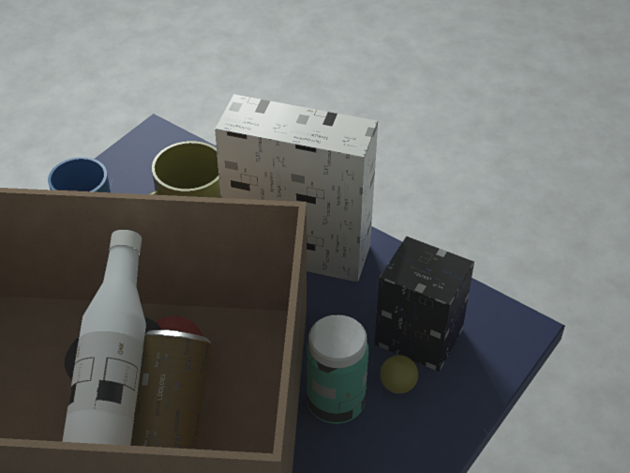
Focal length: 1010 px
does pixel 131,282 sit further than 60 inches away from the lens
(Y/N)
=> N.
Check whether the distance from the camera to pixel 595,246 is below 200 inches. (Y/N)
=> Y.
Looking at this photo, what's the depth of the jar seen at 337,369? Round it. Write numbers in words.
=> Thirty-nine inches.
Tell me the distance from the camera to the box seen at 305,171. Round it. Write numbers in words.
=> Forty-two inches.
